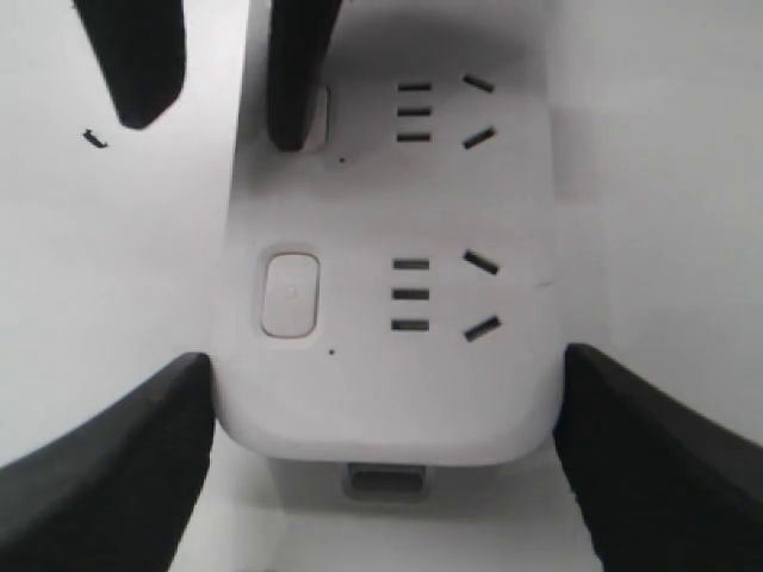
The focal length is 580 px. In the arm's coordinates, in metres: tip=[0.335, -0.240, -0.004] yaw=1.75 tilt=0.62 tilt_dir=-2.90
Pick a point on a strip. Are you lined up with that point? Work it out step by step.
Strip: at (382, 393)
Spot straight below the gripper: (387, 415)
Gap right in the picture ≈ 0.000 m
Gap up in the picture ≈ 0.003 m
Picture right, in the arm's axes = (cos(yaw), sin(yaw)) = (cos(1.75), sin(1.75)) = (-0.178, 0.984)
Picture up, in the arm's axes = (-sin(yaw), cos(yaw)) = (-0.984, -0.178)
Move = gap right · picture right + gap up · picture up = 0.000 · (-0.178, 0.984) + 0.003 · (-0.984, -0.178) = (-0.003, -0.001) m
Goal = tip + move = (0.335, -0.240) + (-0.003, -0.001) = (0.332, -0.241) m
Length of the move = √((-0.003)² + (-0.001)²) = 0.003 m
Lined up (within 0.02 m)? 0.003 < 0.02, so yes
